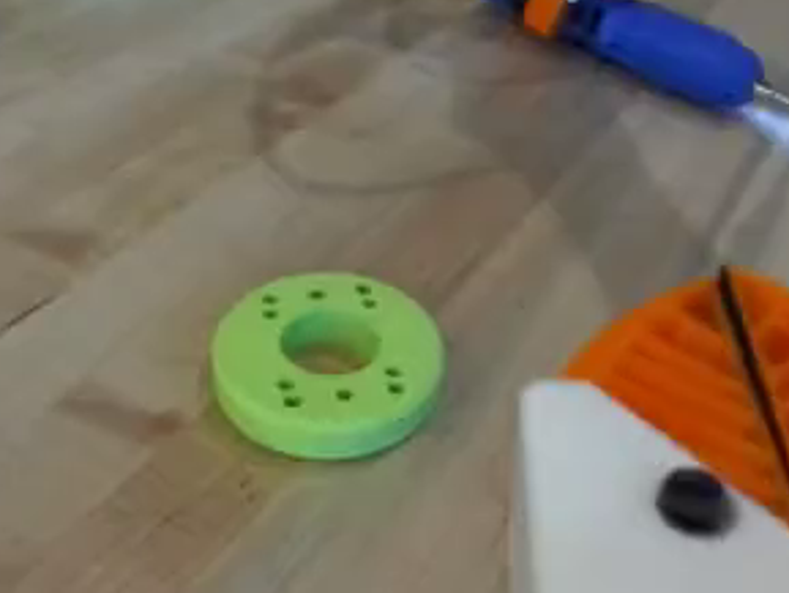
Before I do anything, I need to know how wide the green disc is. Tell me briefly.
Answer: Close to 3.4 inches.
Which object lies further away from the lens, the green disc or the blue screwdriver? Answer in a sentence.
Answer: The blue screwdriver is farther.
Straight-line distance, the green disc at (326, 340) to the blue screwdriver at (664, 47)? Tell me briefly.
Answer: About 12.7 inches apart.
